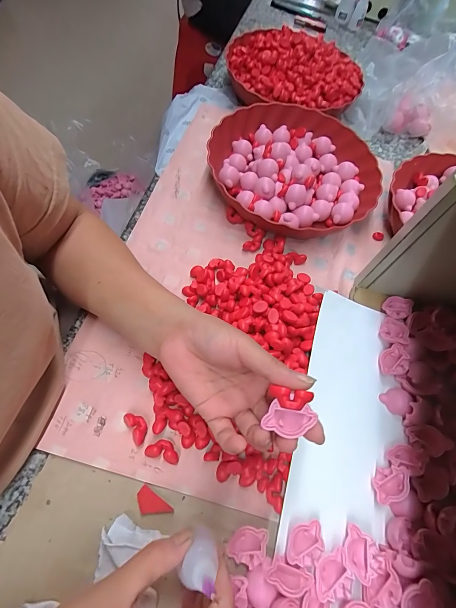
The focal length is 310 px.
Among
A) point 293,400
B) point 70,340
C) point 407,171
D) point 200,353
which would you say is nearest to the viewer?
point 293,400

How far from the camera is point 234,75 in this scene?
1.780 ft

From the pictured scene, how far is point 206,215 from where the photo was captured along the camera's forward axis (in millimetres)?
433

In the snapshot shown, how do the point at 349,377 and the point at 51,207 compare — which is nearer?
the point at 51,207

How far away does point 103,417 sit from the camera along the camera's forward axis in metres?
0.31

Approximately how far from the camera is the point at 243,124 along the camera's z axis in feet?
1.57

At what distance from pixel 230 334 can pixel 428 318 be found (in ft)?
0.83

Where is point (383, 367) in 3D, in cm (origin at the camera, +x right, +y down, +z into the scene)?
(16.9, 6.9, 33.9)

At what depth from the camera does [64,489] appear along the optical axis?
0.28 metres

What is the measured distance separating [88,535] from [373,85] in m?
0.75

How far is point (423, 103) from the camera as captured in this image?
0.57 metres

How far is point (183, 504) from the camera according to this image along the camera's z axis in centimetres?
28.3

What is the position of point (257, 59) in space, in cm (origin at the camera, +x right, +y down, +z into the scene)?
(5.0, -41.2, 52.6)

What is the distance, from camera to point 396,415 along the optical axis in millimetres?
323

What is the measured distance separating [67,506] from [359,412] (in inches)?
11.43

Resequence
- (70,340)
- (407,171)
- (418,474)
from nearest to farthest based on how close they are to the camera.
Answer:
(418,474), (70,340), (407,171)

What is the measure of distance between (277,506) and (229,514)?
0.04 m

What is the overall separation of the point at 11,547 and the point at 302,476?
25.4 centimetres

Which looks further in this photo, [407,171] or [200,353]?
[407,171]

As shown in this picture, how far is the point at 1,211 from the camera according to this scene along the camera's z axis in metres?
0.22

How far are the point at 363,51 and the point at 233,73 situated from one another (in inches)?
12.12

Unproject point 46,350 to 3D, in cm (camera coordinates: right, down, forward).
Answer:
(-14.8, 3.8, 25.4)
